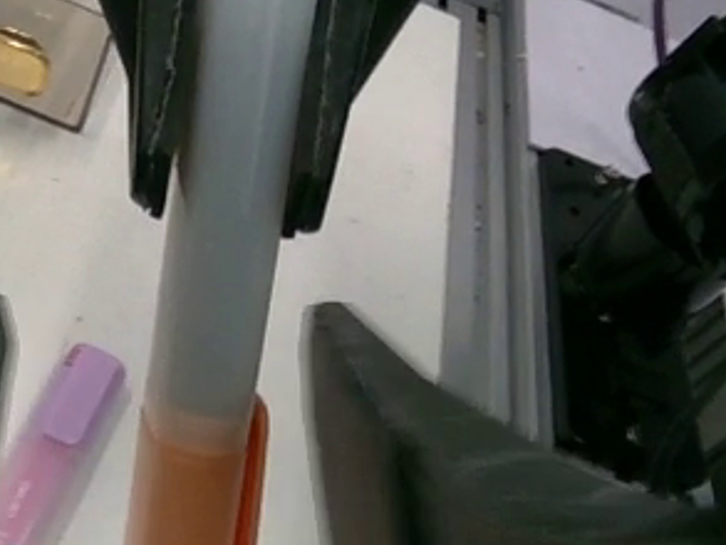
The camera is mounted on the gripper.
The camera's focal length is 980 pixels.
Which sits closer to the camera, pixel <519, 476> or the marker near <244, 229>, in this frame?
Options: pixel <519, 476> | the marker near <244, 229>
pixel <519, 476>
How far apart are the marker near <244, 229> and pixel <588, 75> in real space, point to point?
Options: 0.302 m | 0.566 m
0.566 m
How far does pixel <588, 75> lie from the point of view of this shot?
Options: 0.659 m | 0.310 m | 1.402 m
0.659 m
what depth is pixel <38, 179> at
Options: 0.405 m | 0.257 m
0.405 m
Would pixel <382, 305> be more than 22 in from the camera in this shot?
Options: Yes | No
No
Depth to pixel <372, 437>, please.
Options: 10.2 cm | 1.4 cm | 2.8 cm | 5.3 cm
10.2 cm
